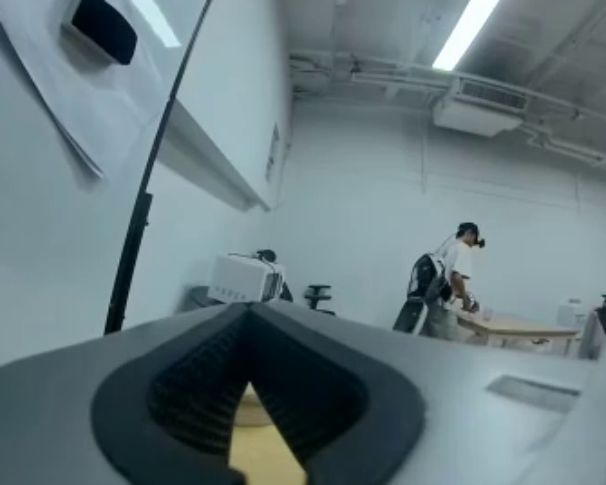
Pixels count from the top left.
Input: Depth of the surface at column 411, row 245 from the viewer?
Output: 3.22 metres
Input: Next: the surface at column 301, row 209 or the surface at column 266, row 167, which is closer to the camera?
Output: the surface at column 266, row 167
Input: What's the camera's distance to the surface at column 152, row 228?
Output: 1.05 metres
